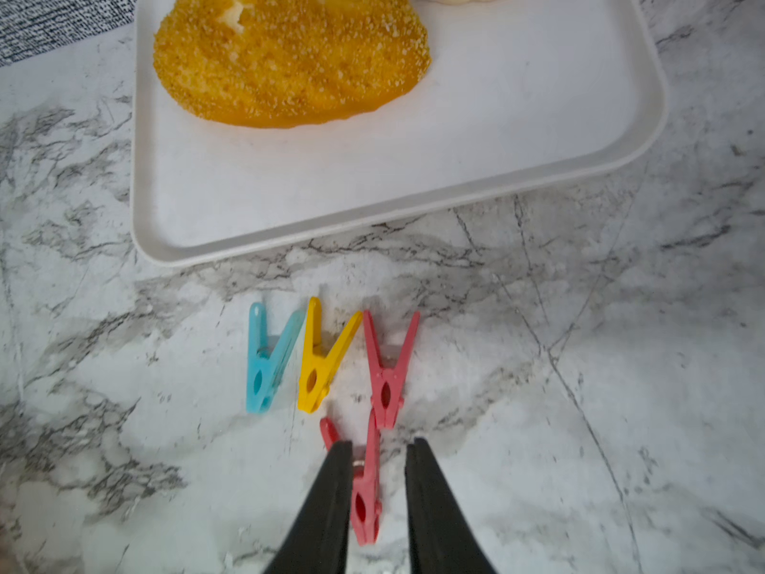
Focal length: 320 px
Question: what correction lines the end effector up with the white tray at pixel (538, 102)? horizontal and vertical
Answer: Right: 0.087 m / up: 0.090 m

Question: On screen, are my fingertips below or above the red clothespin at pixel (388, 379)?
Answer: Below

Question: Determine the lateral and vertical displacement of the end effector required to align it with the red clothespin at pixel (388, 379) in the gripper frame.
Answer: Right: 0.004 m / down: 0.025 m

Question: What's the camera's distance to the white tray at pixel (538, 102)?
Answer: Around 0.177 m

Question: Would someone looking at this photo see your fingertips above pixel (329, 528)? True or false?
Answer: True

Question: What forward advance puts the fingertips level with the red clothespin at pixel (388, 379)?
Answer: Around 0.059 m

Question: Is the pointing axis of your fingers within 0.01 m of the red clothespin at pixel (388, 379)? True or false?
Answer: False

